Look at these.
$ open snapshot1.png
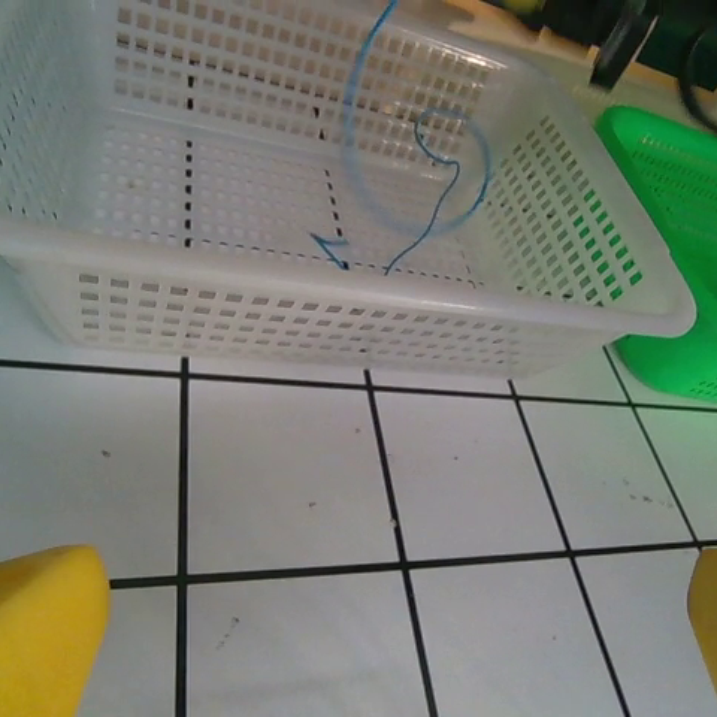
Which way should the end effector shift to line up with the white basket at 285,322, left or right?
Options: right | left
left
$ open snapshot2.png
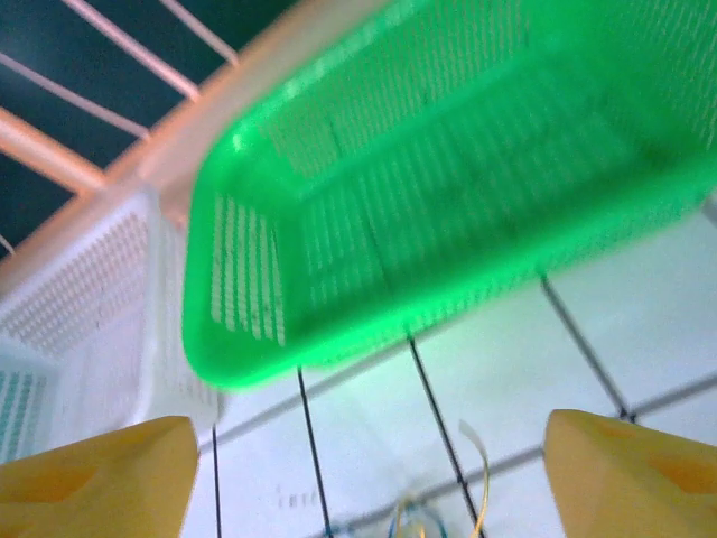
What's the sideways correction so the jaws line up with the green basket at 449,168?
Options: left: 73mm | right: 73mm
right: 73mm
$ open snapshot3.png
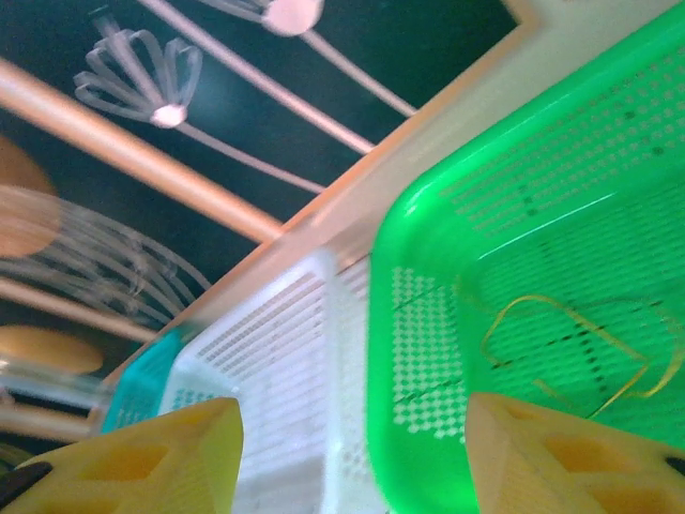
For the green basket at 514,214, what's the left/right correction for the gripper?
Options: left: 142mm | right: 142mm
right: 142mm
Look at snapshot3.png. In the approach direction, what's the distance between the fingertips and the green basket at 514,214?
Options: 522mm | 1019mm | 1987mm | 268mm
268mm
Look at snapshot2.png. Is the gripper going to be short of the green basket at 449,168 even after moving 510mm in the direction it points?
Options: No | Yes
No
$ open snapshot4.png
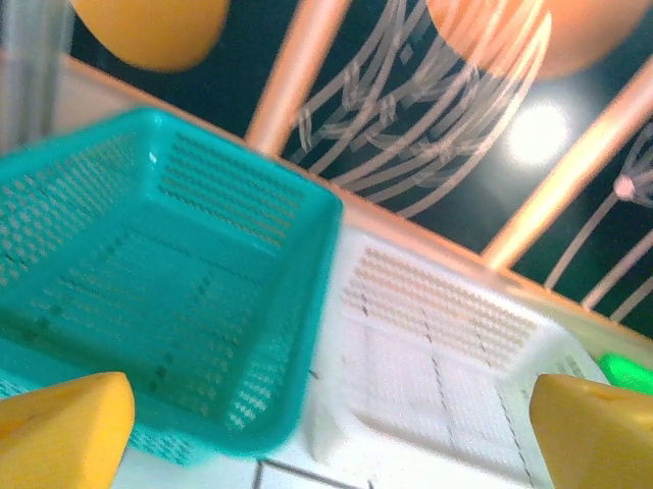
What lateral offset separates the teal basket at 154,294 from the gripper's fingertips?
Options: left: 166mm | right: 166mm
left: 166mm
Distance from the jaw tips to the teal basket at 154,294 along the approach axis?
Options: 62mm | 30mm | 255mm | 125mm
255mm
